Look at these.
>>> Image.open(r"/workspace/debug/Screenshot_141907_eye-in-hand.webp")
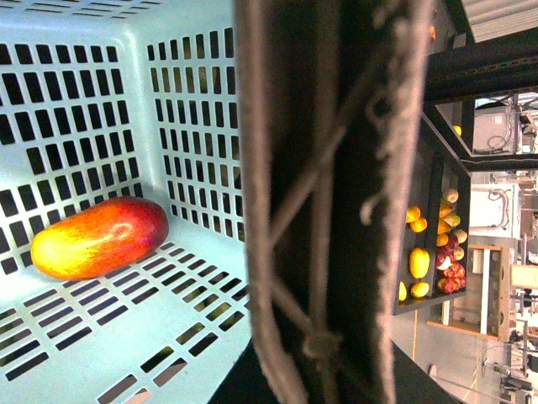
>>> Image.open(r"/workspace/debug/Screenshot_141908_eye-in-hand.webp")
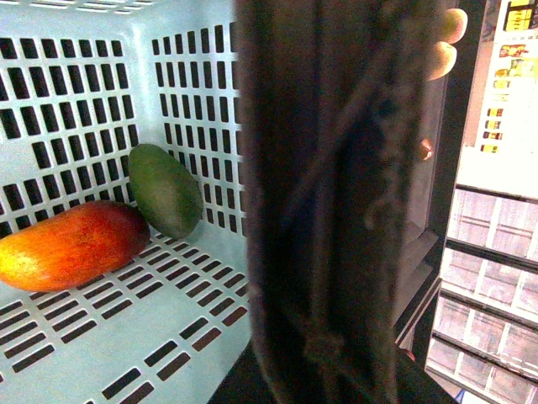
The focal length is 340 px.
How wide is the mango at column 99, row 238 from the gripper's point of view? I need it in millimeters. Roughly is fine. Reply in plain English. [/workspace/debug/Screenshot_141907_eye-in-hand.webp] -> The mango at column 99, row 238 measures 56 mm across.
